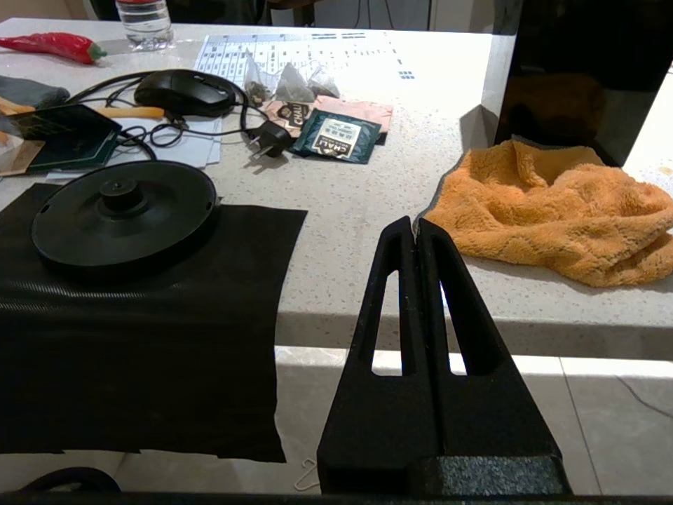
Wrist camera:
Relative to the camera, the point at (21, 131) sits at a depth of 48cm.
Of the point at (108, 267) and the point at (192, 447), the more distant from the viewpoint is the point at (192, 447).
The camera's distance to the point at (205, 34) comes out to 75cm.
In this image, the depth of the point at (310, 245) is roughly 35cm.
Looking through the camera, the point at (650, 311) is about 29cm away.
